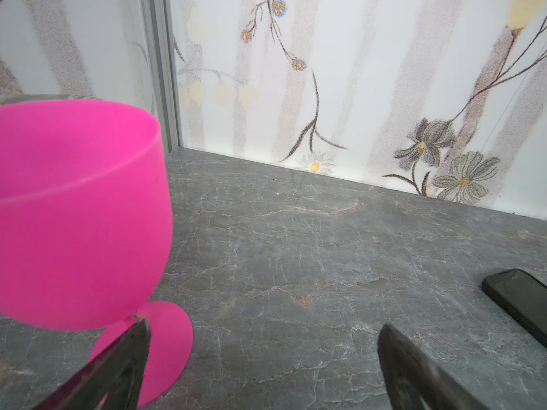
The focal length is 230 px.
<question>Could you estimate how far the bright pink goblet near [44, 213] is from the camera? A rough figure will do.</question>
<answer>62 millimetres</answer>
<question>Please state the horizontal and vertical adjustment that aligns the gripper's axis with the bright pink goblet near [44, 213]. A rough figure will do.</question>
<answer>left 59 millimetres, then up 57 millimetres</answer>
